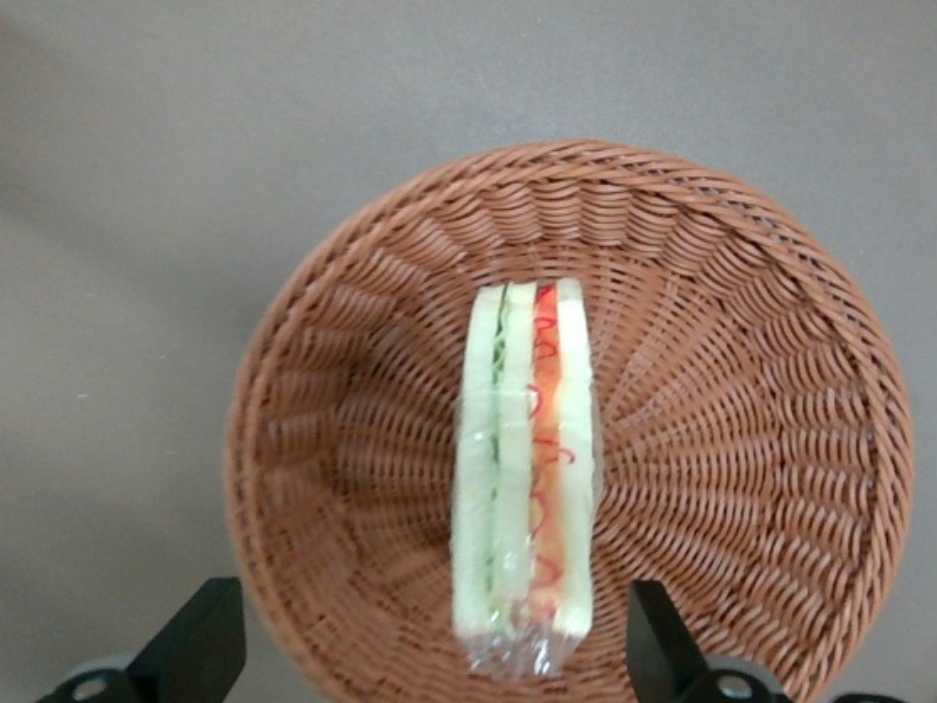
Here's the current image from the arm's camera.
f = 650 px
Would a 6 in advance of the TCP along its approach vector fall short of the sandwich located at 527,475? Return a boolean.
false
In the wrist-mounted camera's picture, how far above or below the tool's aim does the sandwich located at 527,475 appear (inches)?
0.3 in up
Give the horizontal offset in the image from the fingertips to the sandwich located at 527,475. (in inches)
1.0 in right
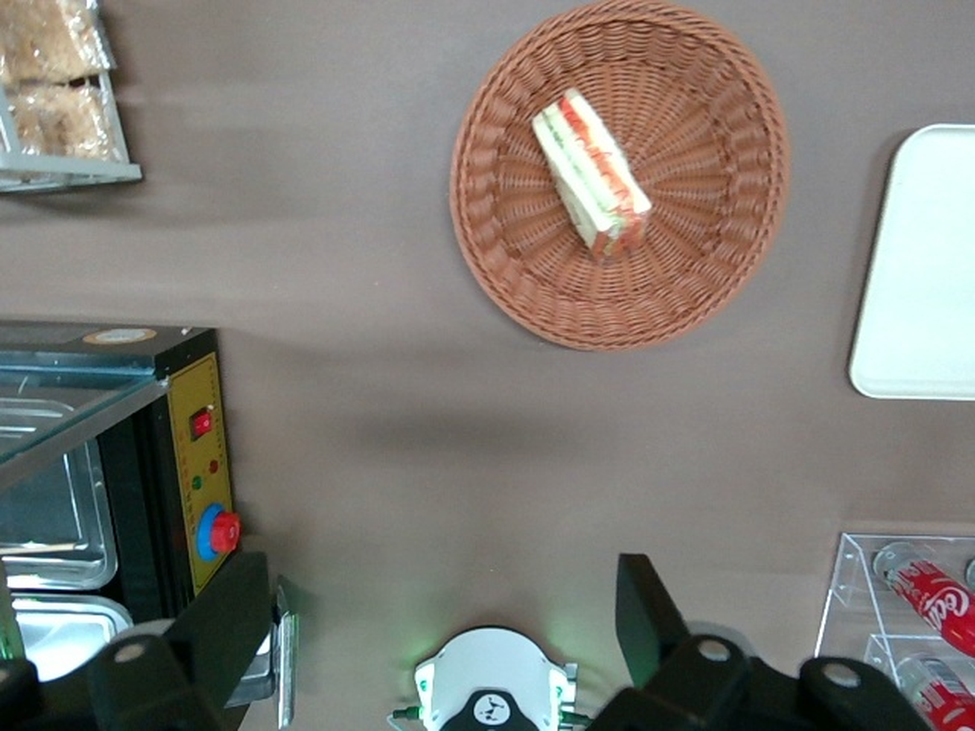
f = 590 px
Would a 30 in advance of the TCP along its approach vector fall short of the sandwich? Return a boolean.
false
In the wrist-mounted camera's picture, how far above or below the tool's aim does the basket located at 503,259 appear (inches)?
3.6 in up
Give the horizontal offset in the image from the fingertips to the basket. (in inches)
1.0 in right
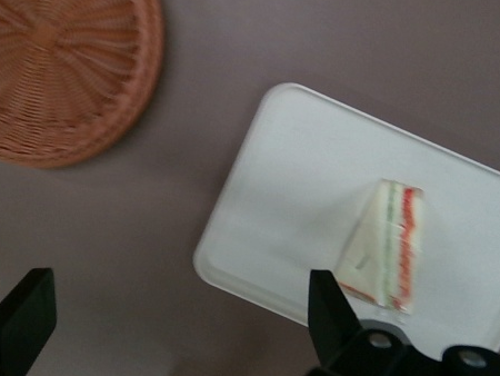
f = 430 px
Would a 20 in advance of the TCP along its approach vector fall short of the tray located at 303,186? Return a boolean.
false
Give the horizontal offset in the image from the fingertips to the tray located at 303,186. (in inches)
4.5 in right
